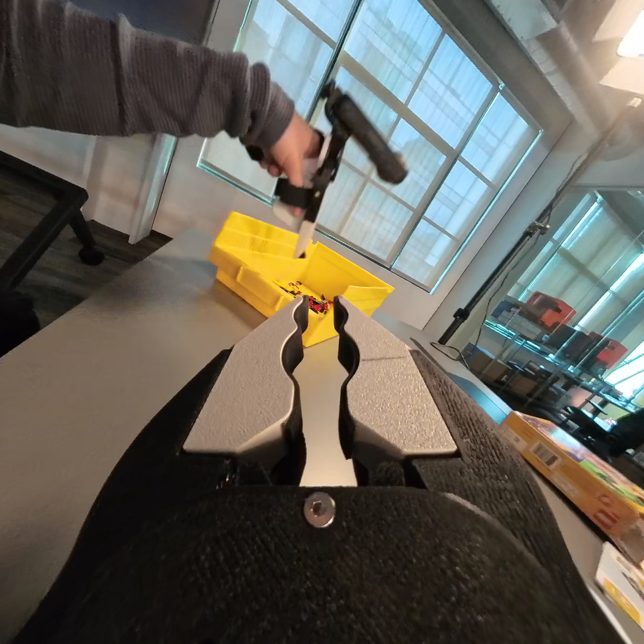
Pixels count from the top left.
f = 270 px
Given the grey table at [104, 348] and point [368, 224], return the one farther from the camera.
point [368, 224]
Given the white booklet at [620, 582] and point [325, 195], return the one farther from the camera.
point [325, 195]
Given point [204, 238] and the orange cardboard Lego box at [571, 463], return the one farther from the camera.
point [204, 238]
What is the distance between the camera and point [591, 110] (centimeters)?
225 cm
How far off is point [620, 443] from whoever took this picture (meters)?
2.81 m
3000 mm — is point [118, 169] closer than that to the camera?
yes
